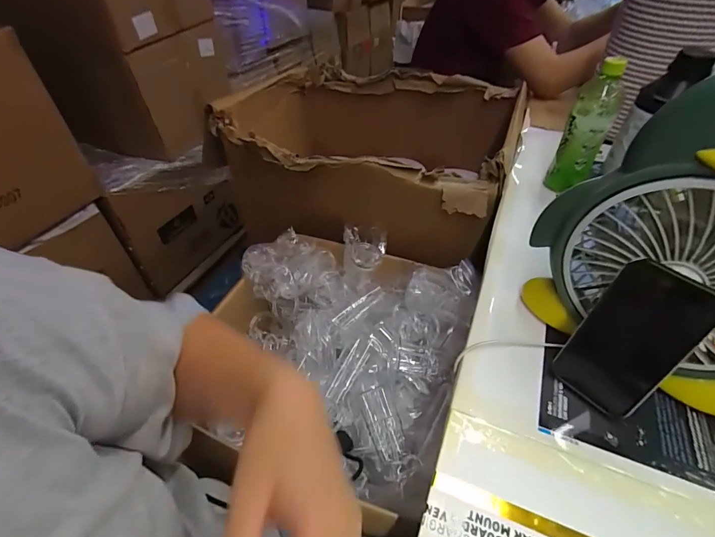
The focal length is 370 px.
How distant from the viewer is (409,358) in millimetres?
585

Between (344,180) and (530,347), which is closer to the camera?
(530,347)

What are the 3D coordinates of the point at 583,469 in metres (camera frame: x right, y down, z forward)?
(0.204, 0.182, 0.336)

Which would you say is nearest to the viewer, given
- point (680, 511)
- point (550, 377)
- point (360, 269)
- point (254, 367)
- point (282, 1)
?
point (254, 367)

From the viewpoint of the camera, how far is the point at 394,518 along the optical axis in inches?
16.49

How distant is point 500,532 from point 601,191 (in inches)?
12.22

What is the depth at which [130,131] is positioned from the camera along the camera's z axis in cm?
115.8

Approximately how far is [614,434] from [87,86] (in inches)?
58.27

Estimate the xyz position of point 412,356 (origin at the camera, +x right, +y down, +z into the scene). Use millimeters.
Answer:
(87, 138, 584)

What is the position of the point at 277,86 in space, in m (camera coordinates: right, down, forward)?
(-0.204, -0.465, 0.943)

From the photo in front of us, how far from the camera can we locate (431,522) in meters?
0.309

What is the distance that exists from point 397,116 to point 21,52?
86.8cm

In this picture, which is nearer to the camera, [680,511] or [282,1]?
[680,511]

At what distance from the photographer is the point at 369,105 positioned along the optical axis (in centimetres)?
106.4

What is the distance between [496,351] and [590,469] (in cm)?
13.2

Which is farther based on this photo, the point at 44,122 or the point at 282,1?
the point at 282,1

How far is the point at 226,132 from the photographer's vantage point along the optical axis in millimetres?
766

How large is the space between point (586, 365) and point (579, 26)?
1069 millimetres

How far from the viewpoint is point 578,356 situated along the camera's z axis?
0.382 meters

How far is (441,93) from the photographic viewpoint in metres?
0.908

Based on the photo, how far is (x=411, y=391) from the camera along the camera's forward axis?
59.0 centimetres

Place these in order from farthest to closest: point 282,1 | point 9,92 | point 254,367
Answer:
point 282,1, point 9,92, point 254,367

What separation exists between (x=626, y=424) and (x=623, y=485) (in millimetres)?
60
